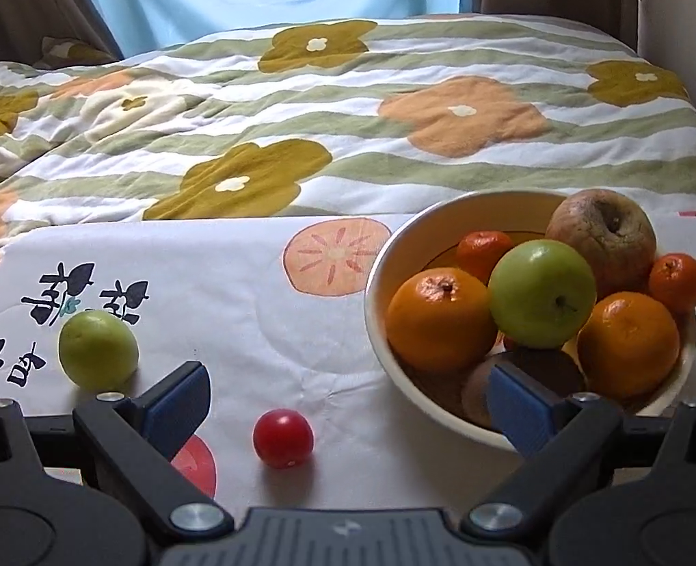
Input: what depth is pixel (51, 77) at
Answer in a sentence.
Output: Pixel (51, 77) appears at a camera distance of 118.2 centimetres.
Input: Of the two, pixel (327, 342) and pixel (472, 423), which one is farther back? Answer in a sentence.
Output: Of the pair pixel (327, 342) and pixel (472, 423), the one farther out is pixel (327, 342).
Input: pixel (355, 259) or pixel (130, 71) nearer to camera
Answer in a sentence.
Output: In this photo, of pixel (355, 259) and pixel (130, 71), the one closer to the camera is pixel (355, 259).
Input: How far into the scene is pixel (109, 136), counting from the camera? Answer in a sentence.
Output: The camera depth at pixel (109, 136) is 94.6 centimetres.
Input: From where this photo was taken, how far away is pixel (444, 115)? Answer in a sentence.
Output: The estimated depth of pixel (444, 115) from the camera is 82.5 centimetres.
